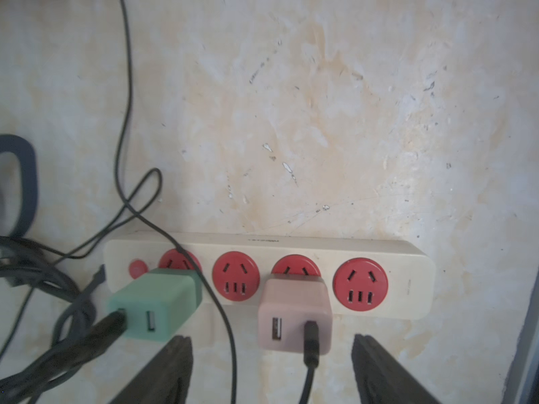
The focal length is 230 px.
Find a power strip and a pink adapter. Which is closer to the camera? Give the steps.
Power strip: at (135, 253), depth ≈ 17.6 cm
Pink adapter: at (294, 300), depth ≈ 12.3 cm
Comparison: 12.3 < 17.6
Answer: pink adapter
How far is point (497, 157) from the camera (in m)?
0.158
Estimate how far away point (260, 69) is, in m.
0.168
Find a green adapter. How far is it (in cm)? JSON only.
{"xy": [160, 299], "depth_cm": 12.6}
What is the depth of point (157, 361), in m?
0.075
